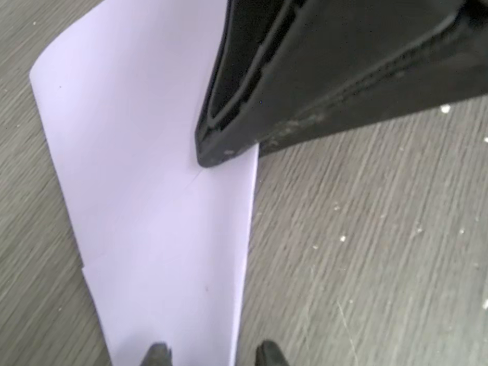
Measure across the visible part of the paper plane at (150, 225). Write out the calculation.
True size ≈ 7.5 cm
Edge pixels: (76, 241), (253, 204)
Size in pixels = √((253 - 76)² + (241 - 204)²) = 181 px
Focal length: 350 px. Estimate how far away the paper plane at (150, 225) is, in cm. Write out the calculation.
Depth = focal length · true size / size in pixels = 350 · 7.5 / 181 = 14.5 cm
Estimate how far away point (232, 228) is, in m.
0.14
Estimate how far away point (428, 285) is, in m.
0.12
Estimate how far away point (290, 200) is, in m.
0.14
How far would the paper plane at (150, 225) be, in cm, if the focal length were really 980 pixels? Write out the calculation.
Depth = focal length · true size / size in pixels = 980 · 7.5 / 181 = 40.6 cm
